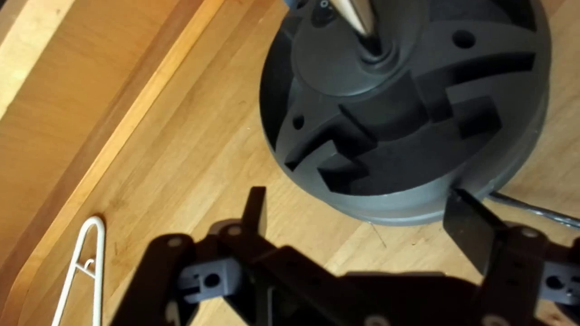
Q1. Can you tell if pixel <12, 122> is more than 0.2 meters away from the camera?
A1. Yes.

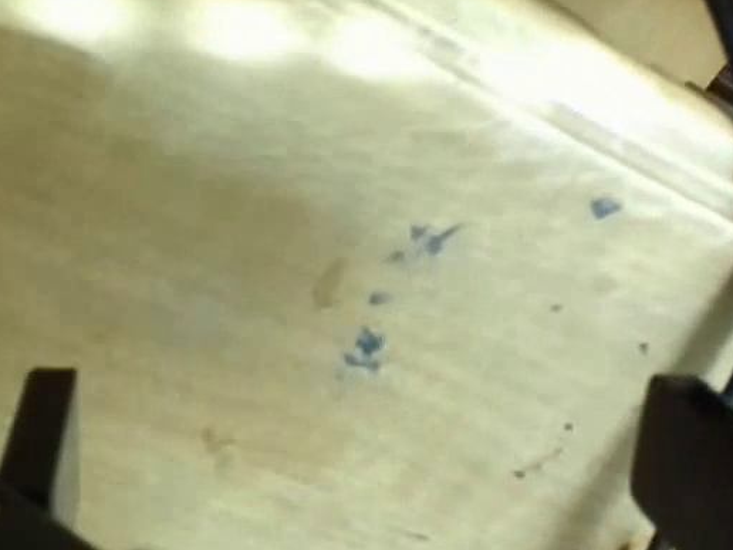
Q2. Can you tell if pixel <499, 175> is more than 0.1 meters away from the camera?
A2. Yes.

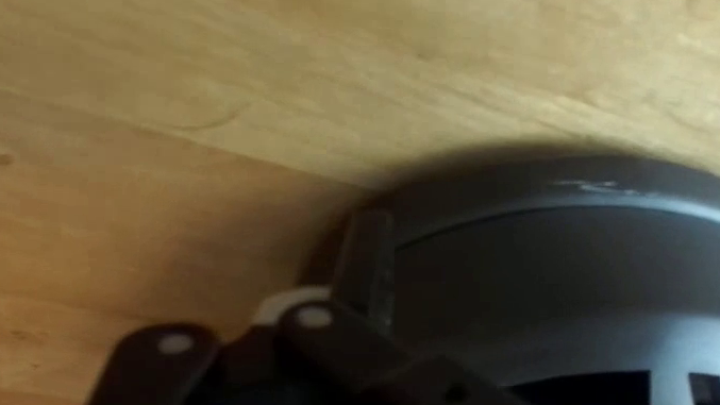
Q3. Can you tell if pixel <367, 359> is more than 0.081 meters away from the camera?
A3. Yes.

